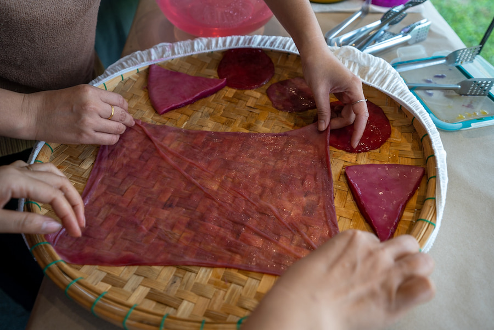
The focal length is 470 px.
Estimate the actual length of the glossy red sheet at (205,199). 411 millimeters
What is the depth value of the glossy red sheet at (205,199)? 675 millimeters
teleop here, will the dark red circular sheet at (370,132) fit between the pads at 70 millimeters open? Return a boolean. false
